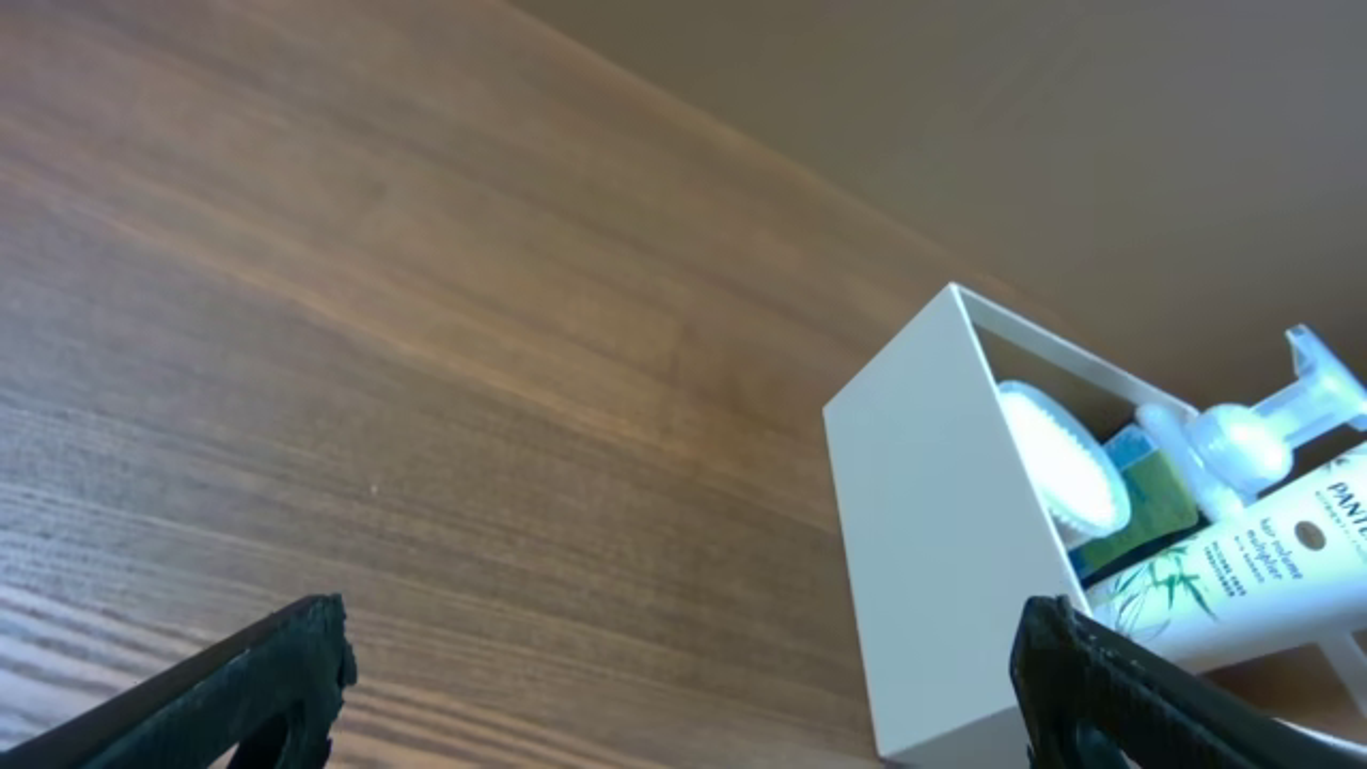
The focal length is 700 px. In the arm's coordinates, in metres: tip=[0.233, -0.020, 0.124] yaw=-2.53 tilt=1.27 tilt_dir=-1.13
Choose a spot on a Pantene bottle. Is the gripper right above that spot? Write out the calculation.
Pantene bottle: at (1254, 588)
Going straight down, the gripper lands: below the picture
Error right in the picture ≈ 0.281 m
Error up in the picture ≈ 0.094 m
Picture right, in the arm's axes = (cos(yaw), sin(yaw)) = (cos(-2.53), sin(-2.53)) = (-0.819, -0.574)
Picture up, in the arm's axes = (-sin(yaw), cos(yaw)) = (0.574, -0.819)
Move = error right × picture right + error up × picture up = 0.281 × (-0.819, -0.574) + 0.094 × (0.574, -0.819) = (-0.176, -0.238) m
Target = tip + move = (0.233, -0.020) + (-0.176, -0.238) = (0.057, -0.258) m
Length of the move = √((-0.176)² + (-0.238)²) = 0.296 m
Lined up (within 0.02 m)? 0.296 ≥ 0.02, so no
